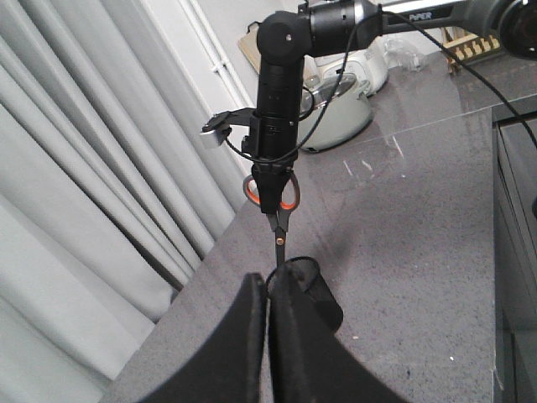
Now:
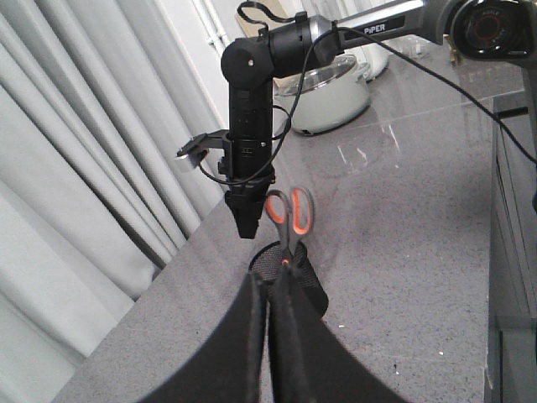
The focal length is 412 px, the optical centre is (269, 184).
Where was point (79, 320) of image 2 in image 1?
[104, 344]
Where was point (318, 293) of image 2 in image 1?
[332, 306]
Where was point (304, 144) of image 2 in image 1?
[310, 161]
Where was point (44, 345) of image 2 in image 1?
[72, 370]
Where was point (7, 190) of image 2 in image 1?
[32, 223]
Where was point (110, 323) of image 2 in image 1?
[133, 346]
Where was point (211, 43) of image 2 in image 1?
[216, 71]
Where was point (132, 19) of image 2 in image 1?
[140, 54]
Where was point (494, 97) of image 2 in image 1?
[493, 107]
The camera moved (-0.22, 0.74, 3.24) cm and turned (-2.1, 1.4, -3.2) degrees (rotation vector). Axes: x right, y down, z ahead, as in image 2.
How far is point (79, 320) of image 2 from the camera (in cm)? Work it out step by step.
Same point in image 1: (104, 344)
Lens distortion: small
Corrected for the turn = (104, 344) rotated by (2.1, -1.4, 3.2) degrees = (86, 319)
Parallax in x = 86 - 79 = 7 px, too small to triangulate
Depth ≈ 70.4 cm
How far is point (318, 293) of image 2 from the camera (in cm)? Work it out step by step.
Same point in image 1: (332, 306)
Lens distortion: small
Corrected for the turn = (332, 306) rotated by (2.1, -1.4, 3.2) degrees = (315, 292)
Parallax in x = 315 - 318 = -3 px, too small to triangulate
Depth ≈ 57.7 cm
